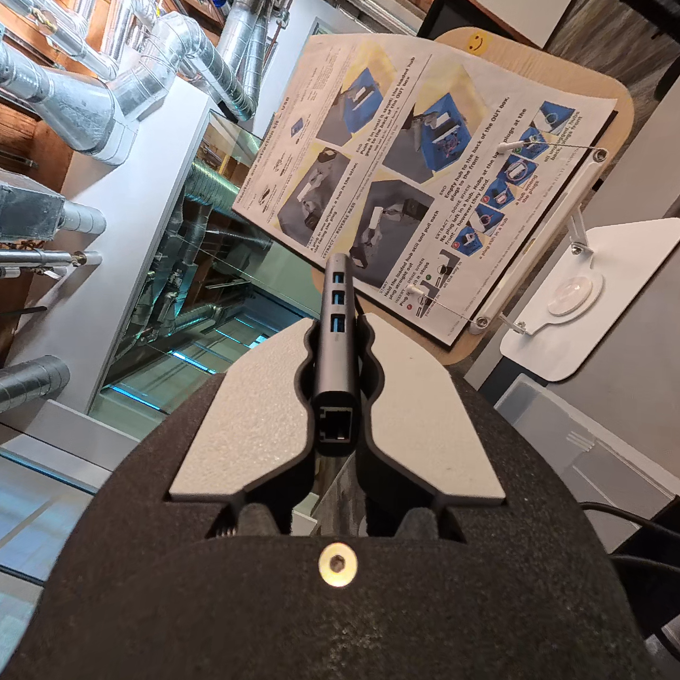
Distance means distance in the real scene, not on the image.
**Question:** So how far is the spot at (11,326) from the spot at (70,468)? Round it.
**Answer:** approx 1.3 m

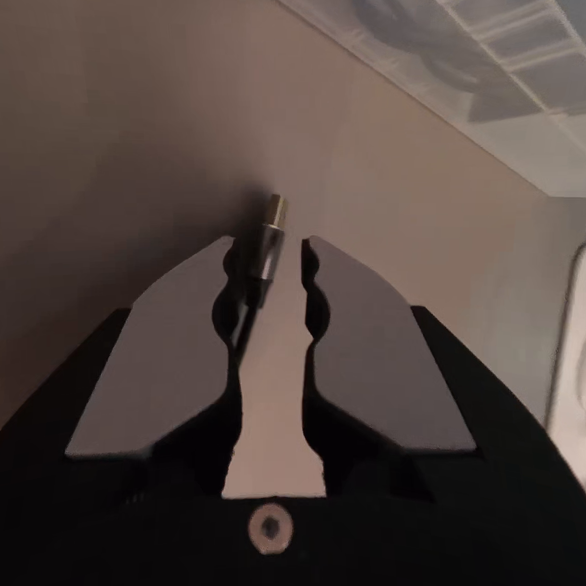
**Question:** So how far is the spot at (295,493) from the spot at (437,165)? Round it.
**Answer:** approx 0.2 m

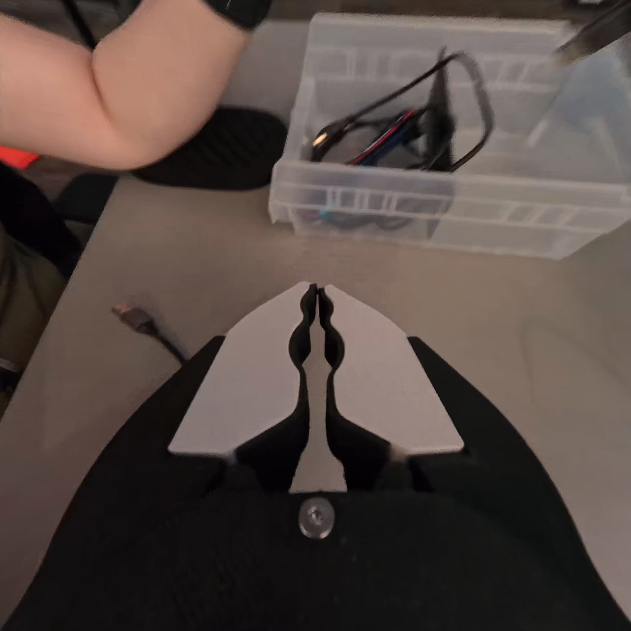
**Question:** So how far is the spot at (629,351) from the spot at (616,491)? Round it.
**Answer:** approx 0.1 m

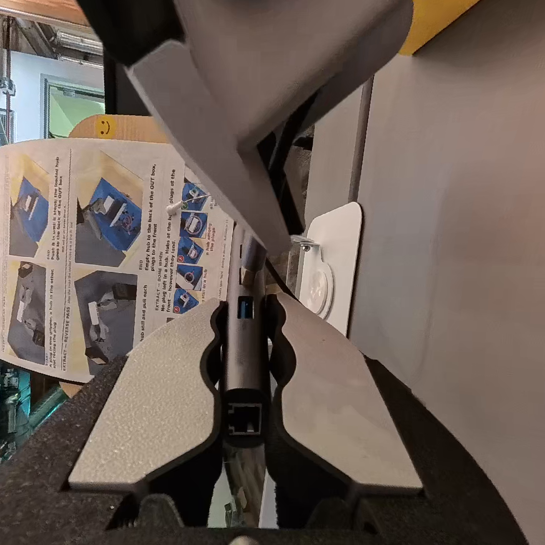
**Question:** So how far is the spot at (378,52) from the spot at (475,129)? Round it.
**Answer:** approx 0.2 m

